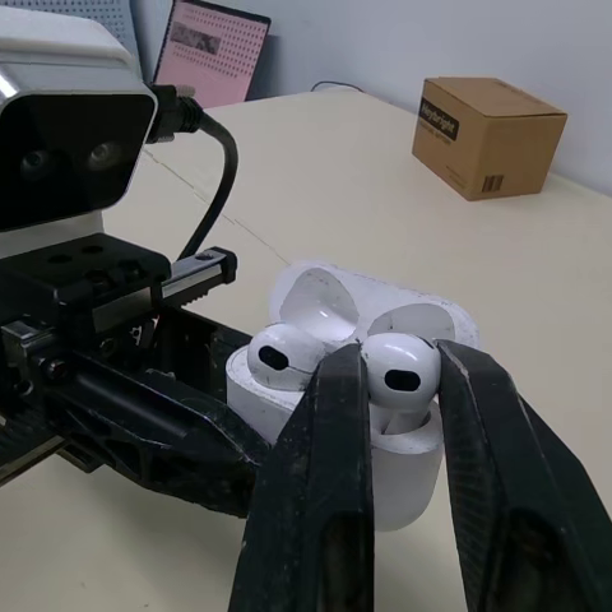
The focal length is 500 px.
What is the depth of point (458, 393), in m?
0.081
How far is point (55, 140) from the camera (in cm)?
11.3
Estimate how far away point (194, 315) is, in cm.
15.2
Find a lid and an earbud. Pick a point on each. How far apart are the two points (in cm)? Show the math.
Lid: at (488, 96), depth ≈ 54.6 cm
Earbud: at (284, 353), depth ≈ 10.3 cm
Gap in the image plane ≈ 29.1 cm
Depth gap = 54.6 − 10.3 = 44.3 cm
Total distance = √(gap in the image plane² + depth gap²) = √(29.1² + 44.3²) = 53.0 cm
